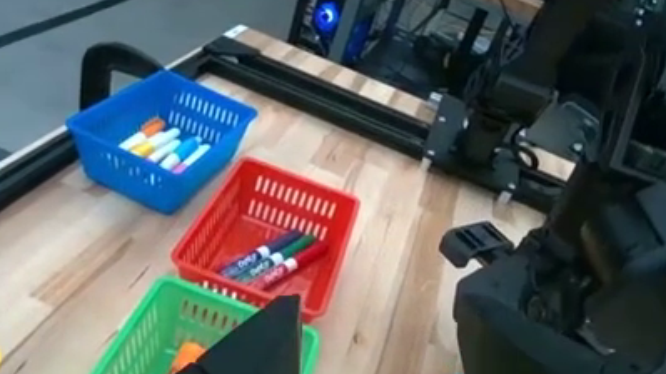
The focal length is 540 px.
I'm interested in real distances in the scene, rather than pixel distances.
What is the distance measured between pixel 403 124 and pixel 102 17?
8.231 feet

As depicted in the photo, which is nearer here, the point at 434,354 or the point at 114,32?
the point at 434,354

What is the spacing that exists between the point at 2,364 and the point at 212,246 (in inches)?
6.66

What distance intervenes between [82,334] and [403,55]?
2.605m

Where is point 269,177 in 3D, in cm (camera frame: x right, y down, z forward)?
(-5.7, -0.7, 48.9)

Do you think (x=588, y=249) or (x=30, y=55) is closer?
(x=588, y=249)

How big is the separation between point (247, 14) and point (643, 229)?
3322 mm

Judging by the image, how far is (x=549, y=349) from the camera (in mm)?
77

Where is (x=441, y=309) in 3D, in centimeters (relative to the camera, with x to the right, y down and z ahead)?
(9.9, 11.2, 48.5)

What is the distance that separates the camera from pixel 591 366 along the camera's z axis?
7.1cm

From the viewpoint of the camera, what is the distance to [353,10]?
200.6 cm

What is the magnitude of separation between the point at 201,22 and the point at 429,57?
1.273 metres

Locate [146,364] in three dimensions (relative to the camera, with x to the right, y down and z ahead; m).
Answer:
(-0.122, 0.116, 0.345)

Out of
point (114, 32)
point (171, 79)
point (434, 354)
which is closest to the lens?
point (434, 354)

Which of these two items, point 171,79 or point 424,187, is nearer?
point 171,79

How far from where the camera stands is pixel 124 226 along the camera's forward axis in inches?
17.93

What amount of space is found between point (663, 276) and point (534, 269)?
0.342ft

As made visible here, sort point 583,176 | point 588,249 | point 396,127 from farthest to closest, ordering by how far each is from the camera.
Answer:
point 396,127 > point 583,176 > point 588,249

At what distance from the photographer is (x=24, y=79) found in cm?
212.8

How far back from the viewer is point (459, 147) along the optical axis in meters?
0.693

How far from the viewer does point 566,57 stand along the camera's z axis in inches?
22.19

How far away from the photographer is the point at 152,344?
1.144ft

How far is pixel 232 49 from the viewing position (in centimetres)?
74.9
